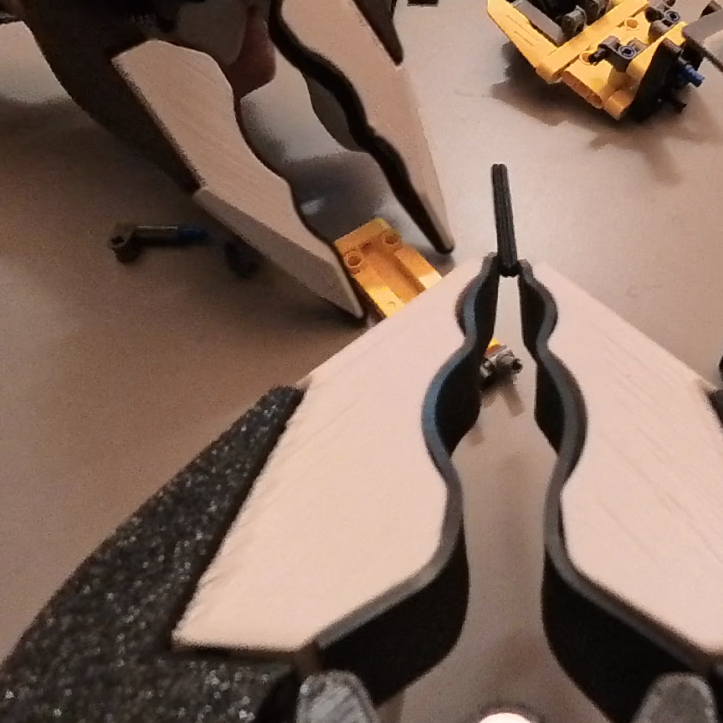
<question>Looking at this photo, would you say the surface at [243, 371] is nearer to the camera than the surface at [561, 397]?
a: No b: Yes</question>
<answer>a</answer>
<question>Please compute the straight-line distance between the surface at [339, 195] and the surface at [243, 371].
a: 0.083 m b: 0.028 m c: 0.048 m d: 0.016 m</question>
<answer>a</answer>
<question>the surface at [594, 465] further than 0.04 m from cam
a: Yes b: No</question>
<answer>a</answer>
<question>Depth of the surface at [325, 447] from the viewer?
a: 0.090 m b: 0.054 m</question>
<answer>a</answer>
<question>If I'm looking through this camera, how far away is the surface at [540, 171]?
a: 0.451 m b: 0.778 m c: 0.262 m</question>
<answer>c</answer>
<question>Next: the surface at [339, 195] or the surface at [215, 453], which is closer to the camera?
a: the surface at [215, 453] b: the surface at [339, 195]</question>
<answer>a</answer>
